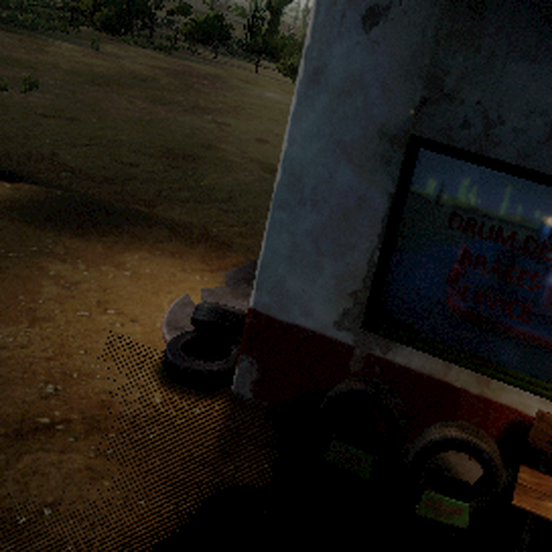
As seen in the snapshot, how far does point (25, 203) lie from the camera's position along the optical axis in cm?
912

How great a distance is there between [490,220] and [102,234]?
17.7 feet

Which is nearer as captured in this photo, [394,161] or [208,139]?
[394,161]

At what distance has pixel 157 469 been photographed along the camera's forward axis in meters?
4.96

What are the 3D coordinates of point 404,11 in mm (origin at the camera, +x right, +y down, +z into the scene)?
(906, -1886, 4346)

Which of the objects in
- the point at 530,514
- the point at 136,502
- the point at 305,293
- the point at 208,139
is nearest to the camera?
the point at 530,514

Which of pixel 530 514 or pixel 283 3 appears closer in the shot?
pixel 530 514

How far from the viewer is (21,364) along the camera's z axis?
18.9 feet

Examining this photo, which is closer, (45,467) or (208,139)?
(45,467)

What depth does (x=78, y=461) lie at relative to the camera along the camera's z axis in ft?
15.9

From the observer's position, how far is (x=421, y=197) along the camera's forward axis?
15.5 feet

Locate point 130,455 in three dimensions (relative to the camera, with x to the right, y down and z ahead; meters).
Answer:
(-0.94, 1.21, 5.04)

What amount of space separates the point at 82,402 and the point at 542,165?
3845 millimetres

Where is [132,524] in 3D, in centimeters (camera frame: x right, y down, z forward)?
(-81, 148, 448)

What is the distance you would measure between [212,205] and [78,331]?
4422 millimetres

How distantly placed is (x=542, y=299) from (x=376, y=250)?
129cm

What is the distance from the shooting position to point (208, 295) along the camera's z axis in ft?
24.7

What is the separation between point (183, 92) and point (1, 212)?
1272 centimetres

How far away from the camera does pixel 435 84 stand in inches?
172

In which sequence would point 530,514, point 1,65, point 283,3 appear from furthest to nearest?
point 283,3
point 1,65
point 530,514

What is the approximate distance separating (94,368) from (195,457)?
1.33 meters

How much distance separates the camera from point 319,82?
15.7 ft

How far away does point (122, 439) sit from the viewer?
519cm
